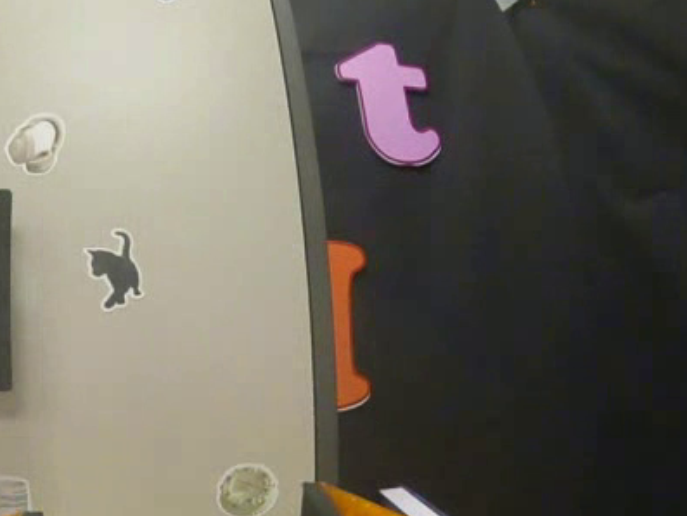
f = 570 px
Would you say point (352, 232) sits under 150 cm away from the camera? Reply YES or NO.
YES
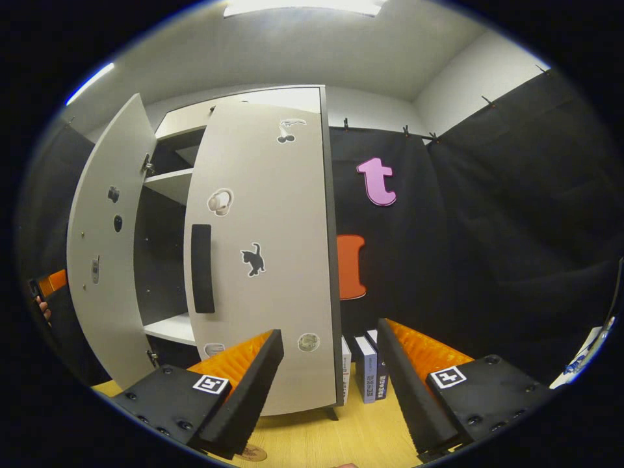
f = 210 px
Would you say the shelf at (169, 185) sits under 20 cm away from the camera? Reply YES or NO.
NO
